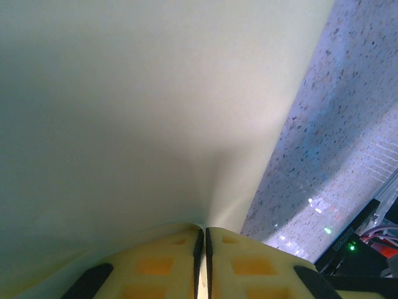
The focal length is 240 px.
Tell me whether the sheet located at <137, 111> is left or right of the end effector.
left

